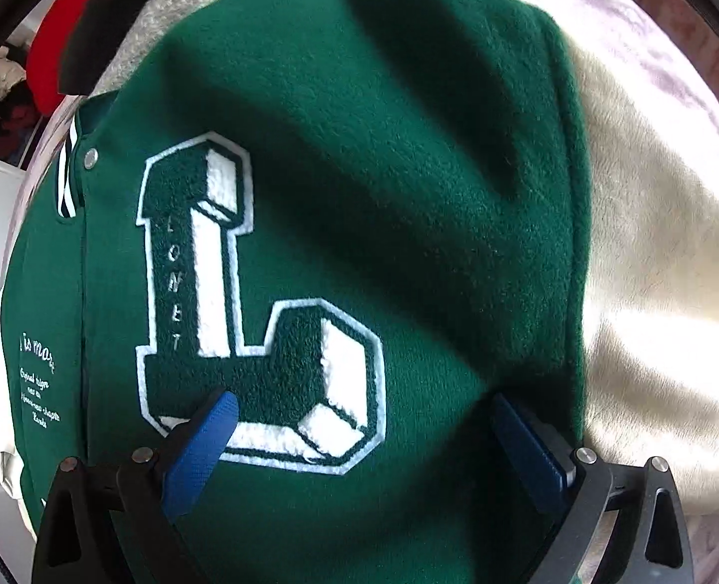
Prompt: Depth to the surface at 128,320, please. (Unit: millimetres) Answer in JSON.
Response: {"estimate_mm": 117}

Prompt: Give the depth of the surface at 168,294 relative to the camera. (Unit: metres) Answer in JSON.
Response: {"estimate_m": 0.116}

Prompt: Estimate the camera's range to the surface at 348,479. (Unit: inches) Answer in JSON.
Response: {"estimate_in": 3.9}

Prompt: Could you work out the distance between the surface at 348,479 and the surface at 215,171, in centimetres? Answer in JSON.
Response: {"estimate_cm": 13.7}

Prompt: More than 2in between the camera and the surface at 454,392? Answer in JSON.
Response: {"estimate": true}

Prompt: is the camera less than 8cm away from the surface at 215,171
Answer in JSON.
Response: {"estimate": false}

